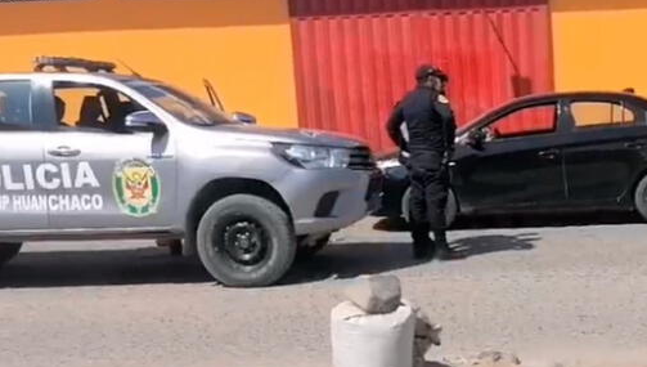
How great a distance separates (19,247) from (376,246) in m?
3.37

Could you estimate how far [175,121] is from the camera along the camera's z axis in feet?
32.7

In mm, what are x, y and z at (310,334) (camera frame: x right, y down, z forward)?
(-84, 986, 8273)

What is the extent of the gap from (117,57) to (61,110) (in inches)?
240

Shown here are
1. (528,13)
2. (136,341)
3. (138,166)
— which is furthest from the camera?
(528,13)

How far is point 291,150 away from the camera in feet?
32.4

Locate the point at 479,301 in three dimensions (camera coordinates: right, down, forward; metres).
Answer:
(1.12, 0.85, 9.04)

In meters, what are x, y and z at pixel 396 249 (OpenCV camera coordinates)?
(0.69, 0.62, 11.87)

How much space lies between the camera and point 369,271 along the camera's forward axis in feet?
34.8

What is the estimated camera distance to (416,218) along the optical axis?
10909 mm

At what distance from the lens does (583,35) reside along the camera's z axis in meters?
16.0

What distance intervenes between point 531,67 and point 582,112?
10.2 ft

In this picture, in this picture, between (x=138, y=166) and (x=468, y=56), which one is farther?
(x=468, y=56)

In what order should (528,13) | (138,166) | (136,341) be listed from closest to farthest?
1. (136,341)
2. (138,166)
3. (528,13)

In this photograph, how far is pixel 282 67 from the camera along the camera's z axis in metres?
16.2

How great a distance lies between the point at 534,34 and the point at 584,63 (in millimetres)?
742

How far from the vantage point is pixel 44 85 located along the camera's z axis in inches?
401

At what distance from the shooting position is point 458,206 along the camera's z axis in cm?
1288

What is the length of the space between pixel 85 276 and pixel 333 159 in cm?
263

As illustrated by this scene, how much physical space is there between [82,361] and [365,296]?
263 centimetres

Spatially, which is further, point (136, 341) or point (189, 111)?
point (189, 111)

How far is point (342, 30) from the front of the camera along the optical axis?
636 inches

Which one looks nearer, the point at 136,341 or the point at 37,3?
the point at 136,341
